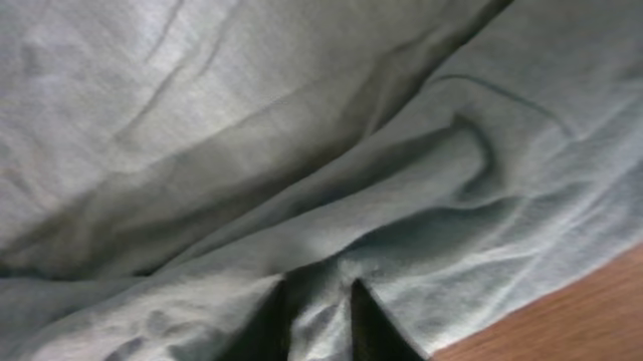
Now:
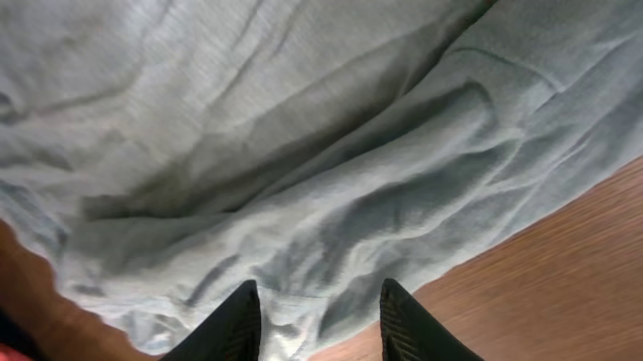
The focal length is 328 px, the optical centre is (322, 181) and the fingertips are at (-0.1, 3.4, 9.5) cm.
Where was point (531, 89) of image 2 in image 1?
[543, 136]
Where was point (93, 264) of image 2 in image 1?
out of view
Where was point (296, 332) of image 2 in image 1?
out of view
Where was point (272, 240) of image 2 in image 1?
[195, 315]
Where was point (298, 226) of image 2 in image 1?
[227, 300]
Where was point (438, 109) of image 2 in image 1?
[417, 154]
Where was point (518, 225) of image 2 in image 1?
[514, 302]
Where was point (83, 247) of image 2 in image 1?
out of view
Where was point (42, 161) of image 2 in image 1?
out of view
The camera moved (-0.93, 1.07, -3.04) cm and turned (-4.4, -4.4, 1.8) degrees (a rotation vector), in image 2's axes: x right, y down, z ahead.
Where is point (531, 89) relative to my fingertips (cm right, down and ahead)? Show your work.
Match in image 1: (543, 136)
Lens distortion: small
With the camera's turn undone = (543, 136) rotated by (4.4, 4.4, -1.8) degrees = (583, 99)
Shift in x = 583 − 531 = 52 px
Pixels from centre = 583 − 322 = 261 px
Depth = (focal length × move right − pixels from centre × move ahead) / shift = (328 × (-0.93) − 261 × (-3.04)) / 52 = (-305.04 − (-793.44)) / 52 = 488.4 / 52 = 9.4 cm
Right of the camera = (x − centre x) × depth / focal length = (531 − 322) × 9.4 / 328 = 6.0 cm
Down from the camera = (y − centre y) × depth / focal length = (89 − 181) × 9.4 / 328 = -2.6 cm
From the fingertips = (right, down, depth) − fingertips = (6.0, -2.6, 9.4) − (-0.1, 3.4, 9.5) = (6.1, -6.0, -0.1) cm
Is that point where the fingertips would close? no
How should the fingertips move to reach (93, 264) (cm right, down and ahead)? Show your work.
Match in image 1: out of view, so can't triangulate
Depth by eye ≈ 14.4 cm
Right of the camera ≈ -10.2 cm
Down from the camera ≈ 3.7 cm
From the fingertips = (right, down, depth) − fingertips = (-10.2, 3.7, 14.4) − (-0.1, 3.4, 9.5) = (-10.1, 0.3, 4.9) cm
Is that point where the fingertips would close? no
